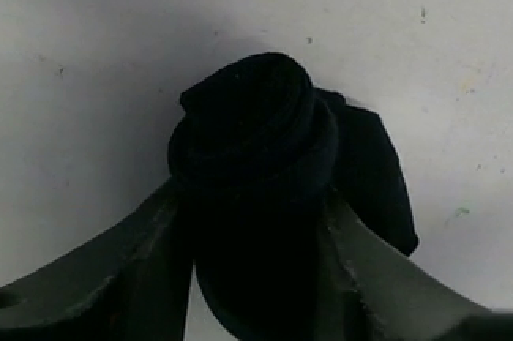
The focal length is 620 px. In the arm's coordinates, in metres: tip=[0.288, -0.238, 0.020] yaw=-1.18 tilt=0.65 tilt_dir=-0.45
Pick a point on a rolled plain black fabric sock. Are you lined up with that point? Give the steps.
Rolled plain black fabric sock: at (254, 122)
Where the gripper would land if lowered straight down: (250, 191)
Offset right in the image ≈ -0.003 m
Offset up in the image ≈ 0.023 m
Image right, in the arm's axes = (cos(yaw), sin(yaw)) = (cos(-1.18), sin(-1.18)) = (0.381, -0.925)
Image up, in the arm's axes = (-sin(yaw), cos(yaw)) = (0.925, 0.381)
Move = offset right × image right + offset up × image up = -0.003 × (0.381, -0.925) + 0.023 × (0.925, 0.381) = (0.020, 0.012) m
Goal = tip + move = (0.288, -0.238) + (0.020, 0.012) = (0.308, -0.226) m
Length of the move = √(0.020² + 0.012²) = 0.023 m
Lined up (within 0.02 m)? 0.023 ≥ 0.02, so no
